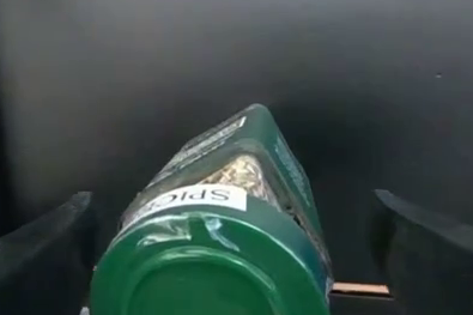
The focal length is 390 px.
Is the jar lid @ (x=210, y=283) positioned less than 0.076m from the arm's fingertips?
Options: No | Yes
Yes
